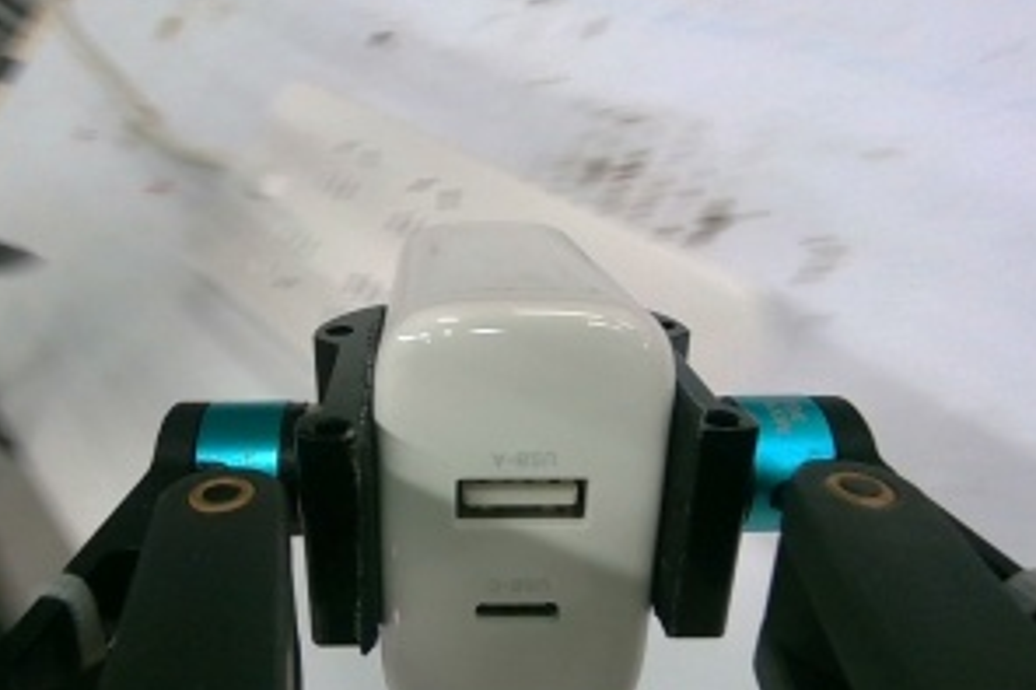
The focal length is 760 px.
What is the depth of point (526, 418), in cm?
8.3
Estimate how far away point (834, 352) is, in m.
0.199
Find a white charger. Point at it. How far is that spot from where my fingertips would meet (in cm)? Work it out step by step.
Where the fingertips would meet: pixel (479, 414), depth ~ 11.2 cm
White charger: pixel (526, 380), depth ~ 8.1 cm
Ahead = object depth - fingertip depth = 8.1 - 11.2 = -3.1 cm
Right of the fingertips ~ 0.3 cm
Down from the fingertips ~ -0.6 cm
Straight-line distance = sqrt(ahead**2 + right**2 + down**2) = sqrt((-3.1)**2 + 0.3**2 + (-0.6)**2) = 3.2 cm
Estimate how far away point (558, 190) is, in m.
0.260
